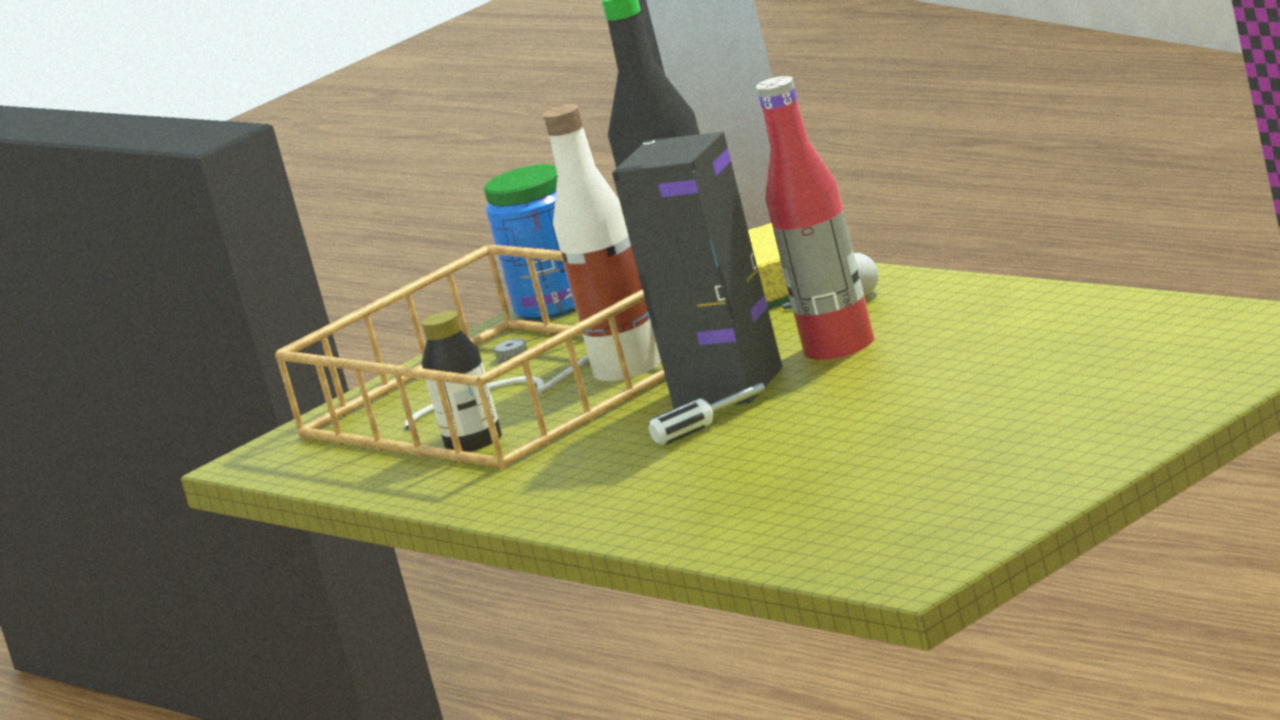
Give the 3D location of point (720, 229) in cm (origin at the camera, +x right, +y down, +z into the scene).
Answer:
(6.4, -10.4, 331.1)

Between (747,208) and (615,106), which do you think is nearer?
(615,106)

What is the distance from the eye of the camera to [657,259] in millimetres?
3317

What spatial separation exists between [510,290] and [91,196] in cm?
167.1

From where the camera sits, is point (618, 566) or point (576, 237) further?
point (576, 237)

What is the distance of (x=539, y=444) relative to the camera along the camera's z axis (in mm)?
3353

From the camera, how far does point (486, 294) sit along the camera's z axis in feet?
23.26

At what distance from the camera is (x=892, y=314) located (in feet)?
11.35

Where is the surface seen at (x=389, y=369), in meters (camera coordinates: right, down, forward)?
(-0.205, 0.008, 3.392)

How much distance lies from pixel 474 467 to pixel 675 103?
0.36m

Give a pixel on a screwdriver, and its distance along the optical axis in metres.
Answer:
(693, 416), 3.293 metres

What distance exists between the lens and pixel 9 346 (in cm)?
556.0

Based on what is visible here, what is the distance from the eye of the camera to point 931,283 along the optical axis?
350.9 cm

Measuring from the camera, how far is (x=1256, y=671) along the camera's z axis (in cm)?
489.8

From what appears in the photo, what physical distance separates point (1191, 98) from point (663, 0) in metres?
2.00

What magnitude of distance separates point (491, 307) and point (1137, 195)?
3.654ft

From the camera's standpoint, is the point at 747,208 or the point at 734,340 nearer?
the point at 734,340

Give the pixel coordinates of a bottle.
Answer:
(811, 233)

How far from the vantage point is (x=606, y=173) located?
24.986 ft
